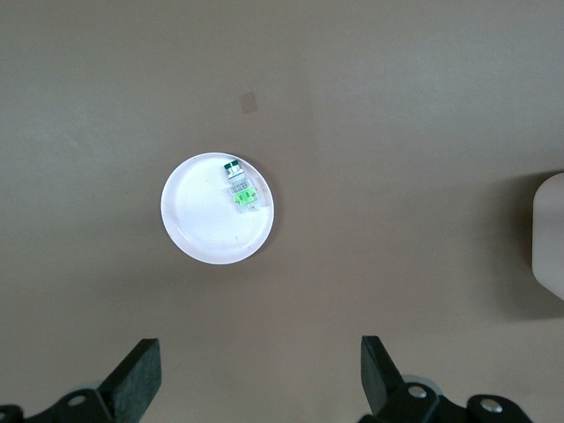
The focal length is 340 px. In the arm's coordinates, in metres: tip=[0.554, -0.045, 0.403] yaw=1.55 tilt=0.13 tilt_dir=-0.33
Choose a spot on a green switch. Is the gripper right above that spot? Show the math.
Green switch: at (240, 188)
Spot straight below the gripper: (288, 199)
Gap right in the picture ≈ -0.076 m
Gap up in the picture ≈ 0.024 m
Picture right, in the arm's axes = (cos(yaw), sin(yaw)) = (cos(1.55), sin(1.55)) = (0.021, 1.000)
Picture up, in the arm's axes = (-sin(yaw), cos(yaw)) = (-1.000, 0.021)
Move = gap right · picture right + gap up · picture up = -0.076 · (0.021, 1.000) + 0.024 · (-1.000, 0.021) = (-0.026, -0.075) m
New position = tip + move = (0.554, -0.045) + (-0.026, -0.075) = (0.528, -0.120) m
Distance to move = √((-0.026)² + (-0.075)²) = 0.079 m
Lined up (within 0.02 m)? 0.079 ≥ 0.02, so no
